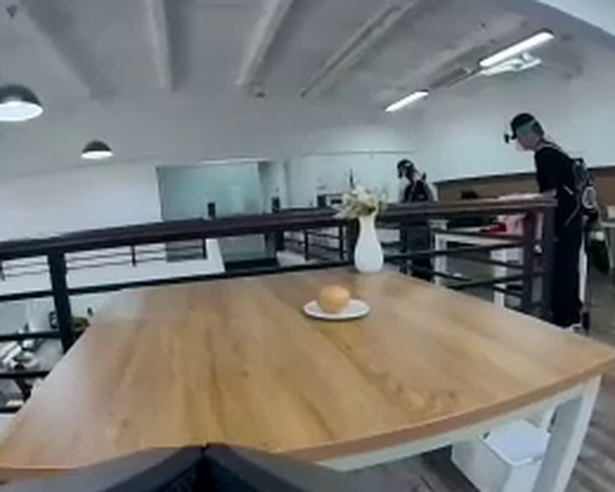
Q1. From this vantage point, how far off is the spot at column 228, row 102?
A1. Depth: 683.3 centimeters.

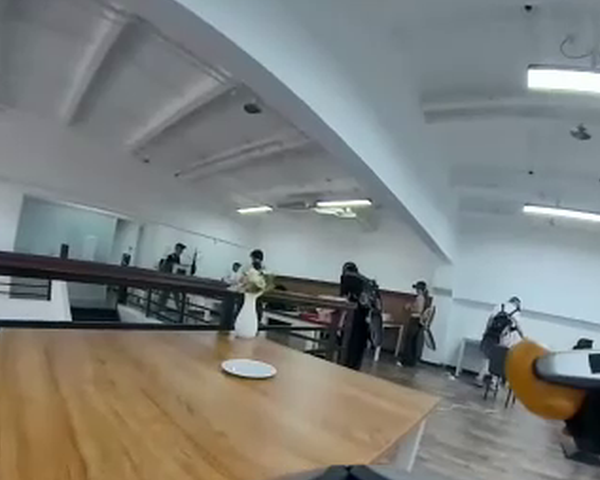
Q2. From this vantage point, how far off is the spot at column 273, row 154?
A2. Depth: 541.5 centimeters.

